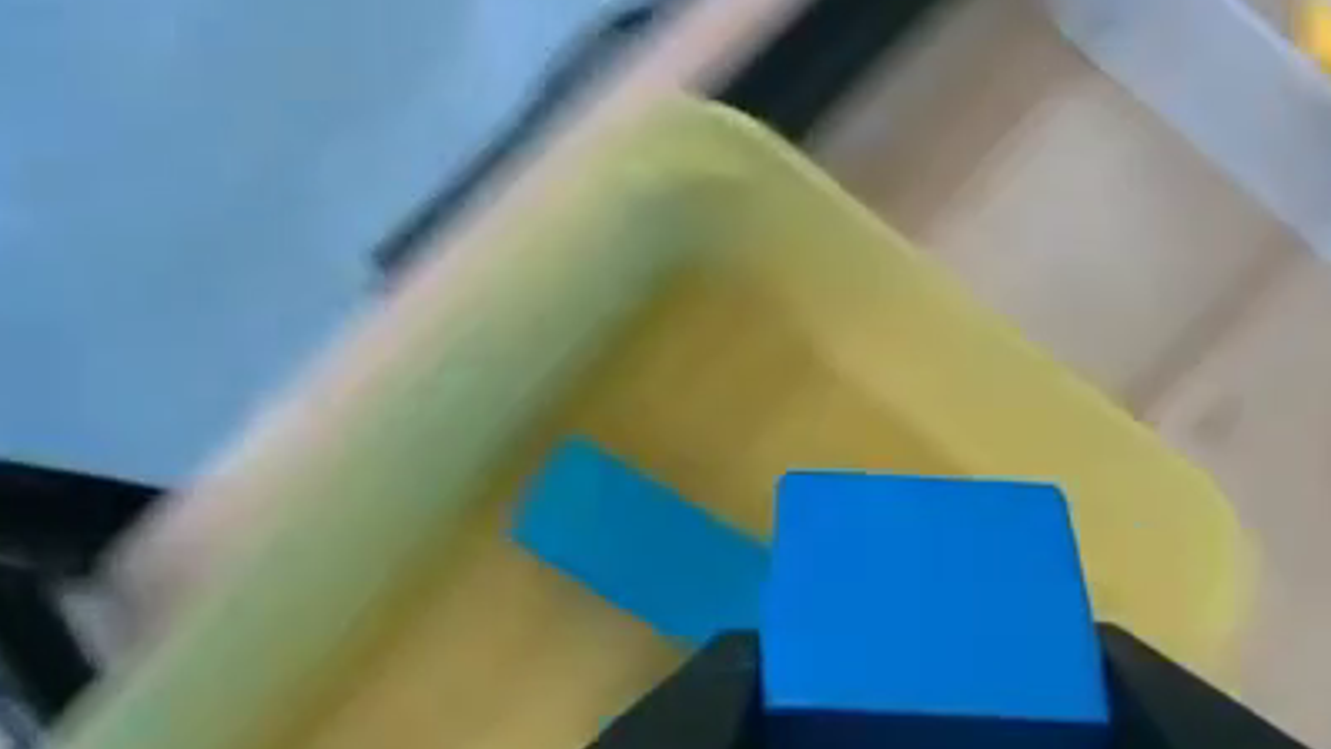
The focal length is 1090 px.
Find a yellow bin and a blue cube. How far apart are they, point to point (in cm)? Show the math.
Yellow bin: at (847, 322), depth ≈ 21.9 cm
Blue cube: at (921, 673), depth ≈ 8.8 cm
Gap in the image plane ≈ 5.0 cm
Depth gap = 21.9 - 8.8 = 13.1 cm
Total distance = √(gap in the image plane² + depth gap²) = √(5.0² + 13.1²) = 14.0 cm
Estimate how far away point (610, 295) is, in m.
0.215
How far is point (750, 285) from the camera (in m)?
0.230
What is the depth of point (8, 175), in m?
1.116
